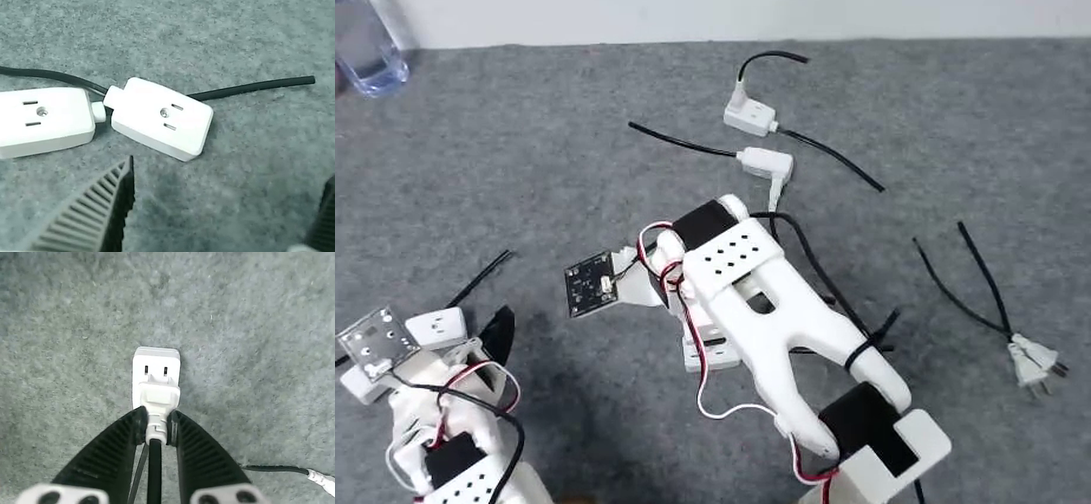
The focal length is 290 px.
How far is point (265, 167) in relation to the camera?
0.501 ft

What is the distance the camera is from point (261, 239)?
14.2 cm

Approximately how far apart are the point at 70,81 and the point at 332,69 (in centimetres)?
15.0

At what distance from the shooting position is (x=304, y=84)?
0.168 meters

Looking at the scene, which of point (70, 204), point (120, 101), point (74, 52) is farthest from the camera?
point (74, 52)

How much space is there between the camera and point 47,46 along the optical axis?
16.6cm

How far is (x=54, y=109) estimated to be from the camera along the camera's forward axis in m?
0.133

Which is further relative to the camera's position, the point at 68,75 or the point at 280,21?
the point at 280,21

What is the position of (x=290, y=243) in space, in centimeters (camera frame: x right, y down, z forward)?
(5.8, 5.5, 14.2)

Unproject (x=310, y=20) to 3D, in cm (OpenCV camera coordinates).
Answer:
(9.1, -6.7, 18.6)

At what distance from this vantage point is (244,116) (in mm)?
161

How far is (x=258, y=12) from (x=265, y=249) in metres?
0.137

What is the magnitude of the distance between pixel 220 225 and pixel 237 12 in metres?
0.127

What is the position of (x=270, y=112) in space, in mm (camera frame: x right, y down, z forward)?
(57, -7, 163)

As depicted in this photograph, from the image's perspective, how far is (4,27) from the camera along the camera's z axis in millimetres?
168

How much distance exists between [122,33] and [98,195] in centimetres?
10.7

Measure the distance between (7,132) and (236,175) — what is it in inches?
4.27

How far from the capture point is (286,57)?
0.575 ft

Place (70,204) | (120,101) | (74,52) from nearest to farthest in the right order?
(70,204) < (120,101) < (74,52)

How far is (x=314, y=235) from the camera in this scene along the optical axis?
3.40 inches

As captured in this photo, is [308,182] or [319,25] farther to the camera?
[319,25]
